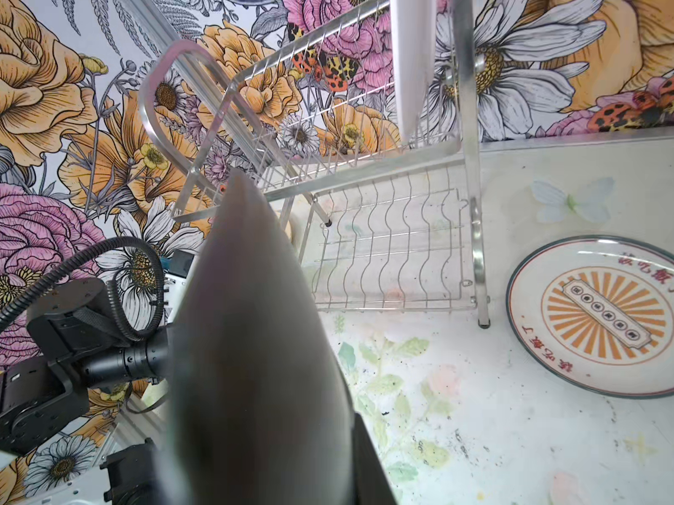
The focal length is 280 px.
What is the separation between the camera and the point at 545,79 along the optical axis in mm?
486

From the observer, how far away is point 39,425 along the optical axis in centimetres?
26.9

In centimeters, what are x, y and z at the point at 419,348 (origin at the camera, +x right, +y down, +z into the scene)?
(13.0, 14.4, 44.8)

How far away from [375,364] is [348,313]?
0.10 meters

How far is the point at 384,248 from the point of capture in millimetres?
569

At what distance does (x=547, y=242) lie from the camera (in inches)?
17.62

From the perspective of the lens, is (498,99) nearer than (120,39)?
Yes

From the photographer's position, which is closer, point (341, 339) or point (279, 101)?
point (341, 339)

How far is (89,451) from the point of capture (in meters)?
0.62

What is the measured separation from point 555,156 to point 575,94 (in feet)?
0.29

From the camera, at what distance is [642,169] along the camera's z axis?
0.44 meters

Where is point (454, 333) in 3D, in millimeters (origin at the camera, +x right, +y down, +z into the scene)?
(180, 118, 438)

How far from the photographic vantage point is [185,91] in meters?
0.74

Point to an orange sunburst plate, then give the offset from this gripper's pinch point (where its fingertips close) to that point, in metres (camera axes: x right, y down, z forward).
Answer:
(617, 314), offset (0.356, 0.019, 0.273)

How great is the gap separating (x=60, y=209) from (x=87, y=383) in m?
0.43

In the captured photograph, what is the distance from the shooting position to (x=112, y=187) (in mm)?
628

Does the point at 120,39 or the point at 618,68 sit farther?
the point at 120,39

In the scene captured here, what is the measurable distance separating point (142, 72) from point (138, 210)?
0.30 metres
